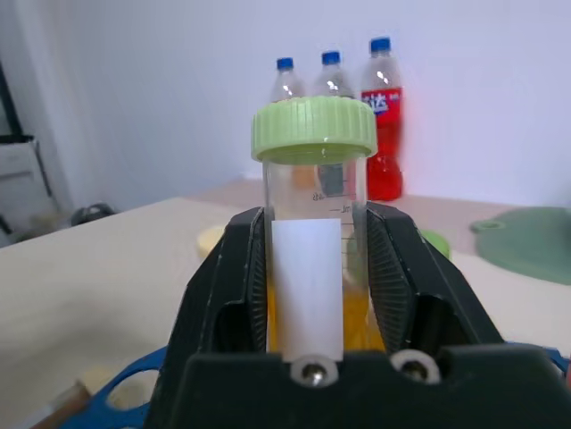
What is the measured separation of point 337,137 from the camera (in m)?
0.078

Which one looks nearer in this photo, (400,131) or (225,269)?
(225,269)

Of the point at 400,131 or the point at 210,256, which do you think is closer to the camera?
the point at 210,256

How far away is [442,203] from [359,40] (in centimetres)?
29.9

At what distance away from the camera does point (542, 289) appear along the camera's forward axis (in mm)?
305

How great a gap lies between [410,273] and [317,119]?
0.037m

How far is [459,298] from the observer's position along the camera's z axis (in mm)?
64

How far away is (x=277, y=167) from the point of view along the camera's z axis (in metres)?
0.085

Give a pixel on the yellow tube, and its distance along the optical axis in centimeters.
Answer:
(312, 260), 8.1 centimeters

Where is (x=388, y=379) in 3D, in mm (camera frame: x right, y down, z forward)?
(16, 25, 54)

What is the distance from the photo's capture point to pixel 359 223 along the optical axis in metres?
0.088

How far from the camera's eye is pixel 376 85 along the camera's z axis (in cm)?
55.8

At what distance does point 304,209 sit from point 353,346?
3.8 centimetres

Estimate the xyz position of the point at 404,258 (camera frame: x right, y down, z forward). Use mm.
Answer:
(25, 9, 71)

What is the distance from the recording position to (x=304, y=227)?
0.266 feet

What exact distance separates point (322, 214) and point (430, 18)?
550 millimetres

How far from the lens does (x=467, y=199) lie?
21.59 inches

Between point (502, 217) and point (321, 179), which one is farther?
point (502, 217)
